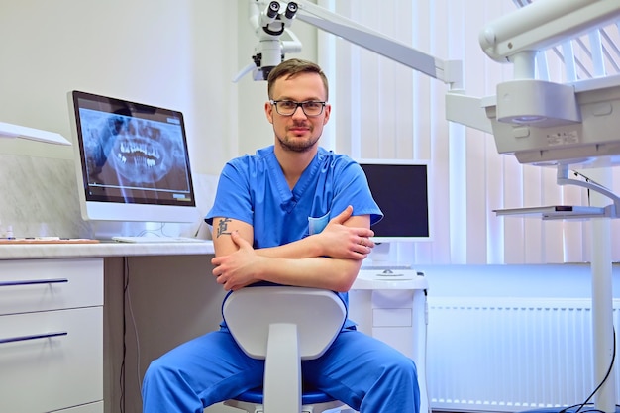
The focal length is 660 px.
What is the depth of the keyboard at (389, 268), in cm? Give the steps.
Endpoints: (361, 268), (411, 268)
True size ≈ 19.3 cm
Apparent size = 411 − 361 = 50 px
Depth = focal length × true size ÷ apparent size = 660 × 19.3 ÷ 50 = 254.8 cm
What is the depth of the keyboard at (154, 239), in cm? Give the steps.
Endpoints: (111, 239), (204, 239)
True size ≈ 29.9 cm
Apparent size = 204 − 111 = 93 px
Depth = focal length × true size ÷ apparent size = 660 × 29.9 ÷ 93 = 212.2 cm
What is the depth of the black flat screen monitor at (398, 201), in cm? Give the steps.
Endpoints: (392, 160), (392, 241)
True size ≈ 32.7 cm
Apparent size = 241 − 160 = 81 px
Depth = focal length × true size ÷ apparent size = 660 × 32.7 ÷ 81 = 266.4 cm
